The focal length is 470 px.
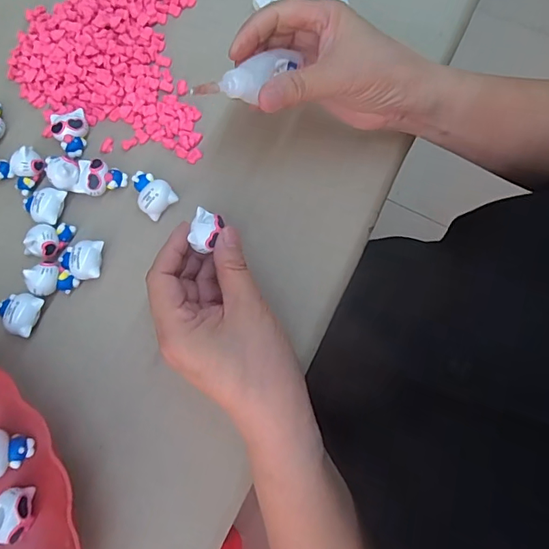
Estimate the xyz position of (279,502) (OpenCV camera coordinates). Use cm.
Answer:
(0.0, 11.3, 27.3)

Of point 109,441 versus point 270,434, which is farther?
point 109,441

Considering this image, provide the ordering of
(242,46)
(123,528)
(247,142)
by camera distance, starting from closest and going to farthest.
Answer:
(242,46) < (123,528) < (247,142)

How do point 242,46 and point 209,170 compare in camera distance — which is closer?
point 242,46

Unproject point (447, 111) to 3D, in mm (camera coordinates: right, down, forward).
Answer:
(110, -106, 299)

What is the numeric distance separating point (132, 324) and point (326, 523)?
0.514 feet

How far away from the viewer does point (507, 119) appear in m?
0.312

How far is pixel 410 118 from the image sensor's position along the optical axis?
307 mm

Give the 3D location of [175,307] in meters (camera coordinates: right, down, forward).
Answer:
(-0.056, 0.016, 0.263)

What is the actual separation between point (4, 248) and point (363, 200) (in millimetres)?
263

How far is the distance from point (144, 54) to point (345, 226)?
20.6 centimetres

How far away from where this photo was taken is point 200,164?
33.4 cm

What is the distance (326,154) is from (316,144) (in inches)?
0.40

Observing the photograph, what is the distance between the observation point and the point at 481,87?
1.006 ft

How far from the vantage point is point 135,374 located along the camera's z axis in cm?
31.9

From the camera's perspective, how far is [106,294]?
1.031 feet

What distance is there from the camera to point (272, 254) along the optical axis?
33.5cm

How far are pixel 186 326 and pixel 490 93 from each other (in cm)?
24.6

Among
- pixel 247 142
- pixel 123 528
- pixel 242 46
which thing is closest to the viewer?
pixel 242 46

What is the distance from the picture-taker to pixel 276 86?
0.255m

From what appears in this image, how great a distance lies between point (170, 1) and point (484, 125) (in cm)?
25.8

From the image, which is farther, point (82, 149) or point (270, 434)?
point (82, 149)

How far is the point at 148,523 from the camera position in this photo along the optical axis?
1.018 feet
